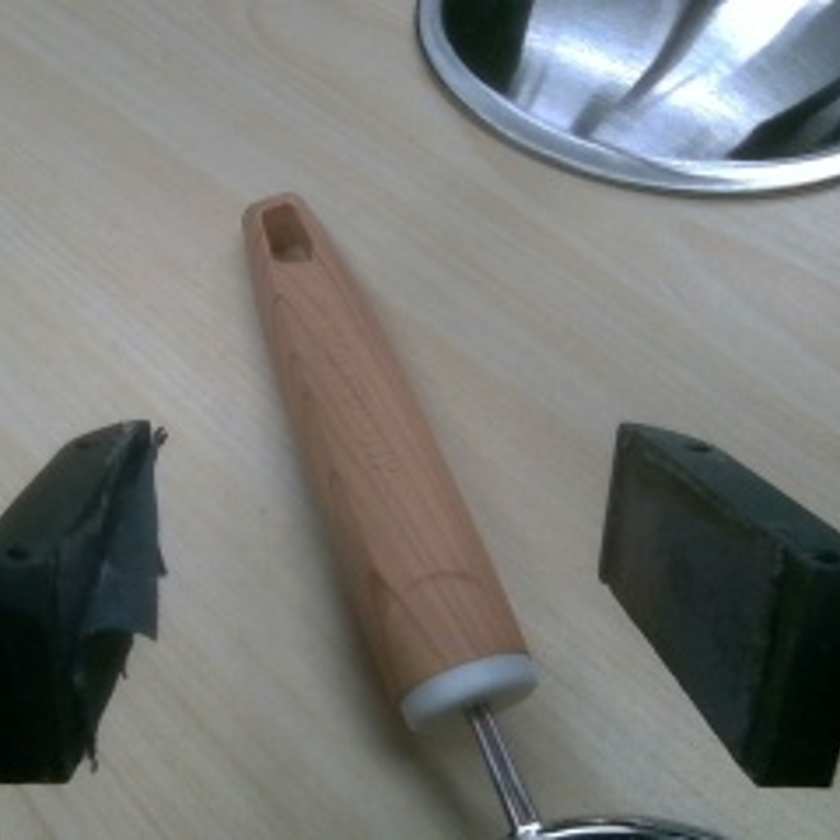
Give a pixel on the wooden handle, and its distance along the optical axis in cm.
365,449, 13.0 centimeters
